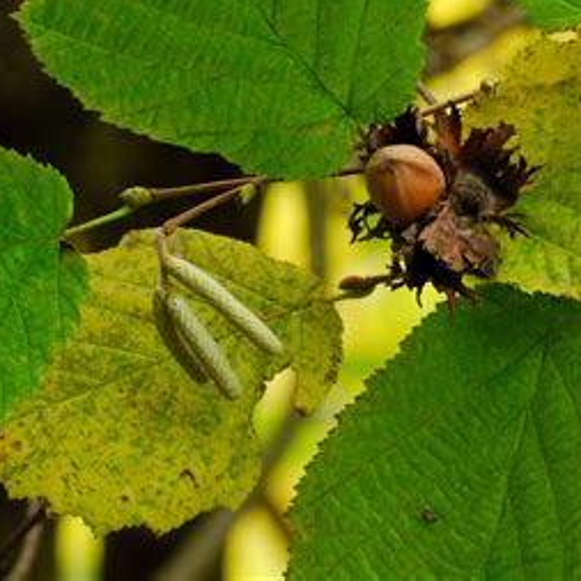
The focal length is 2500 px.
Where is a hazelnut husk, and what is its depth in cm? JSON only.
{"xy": [439, 198], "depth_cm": 48.8}
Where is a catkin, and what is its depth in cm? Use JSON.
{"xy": [223, 304], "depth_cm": 51.2}
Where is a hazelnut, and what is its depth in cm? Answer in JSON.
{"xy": [403, 182], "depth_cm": 48.0}
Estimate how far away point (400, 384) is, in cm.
53.9
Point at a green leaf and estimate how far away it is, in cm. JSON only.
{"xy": [150, 405], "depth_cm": 54.4}
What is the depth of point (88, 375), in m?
0.547
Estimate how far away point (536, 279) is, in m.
0.513
